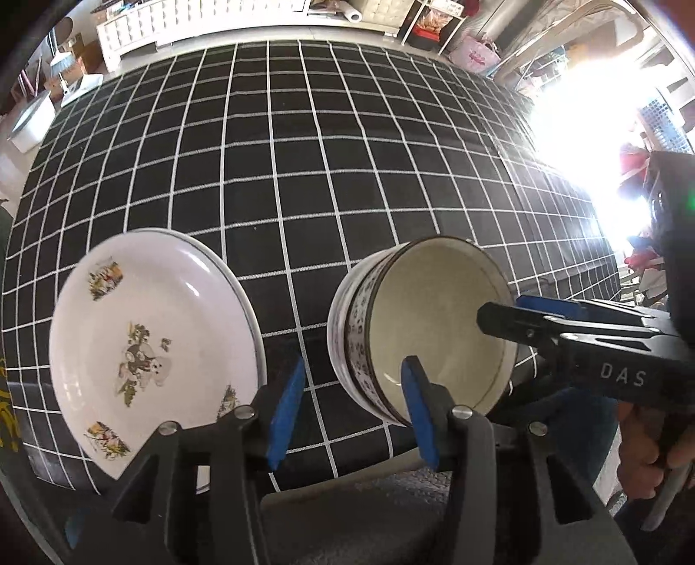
(1) For this photo, is the point at [314, 244] or the point at [301, 66] closer to the camera?
Solution: the point at [314, 244]
(2) What distance separates the point at [253, 106] from the point at [177, 223]?
Solution: ~15 cm
(3) Under 10 cm from the camera, the point at [517, 457]?
Solution: yes
(4) Camera distance of the point at [253, 106]?
Solution: ~22 cm
(5) How far off is the point at [177, 223] from whoever took this picture?
Solution: ~18 cm
(6) How far from the point at [345, 217] is the point at [517, 457]?
Solution: ~21 cm
(7) How far apart are the point at [485, 442] and the point at [301, 66] in real space, point to point?
Solution: ~41 cm
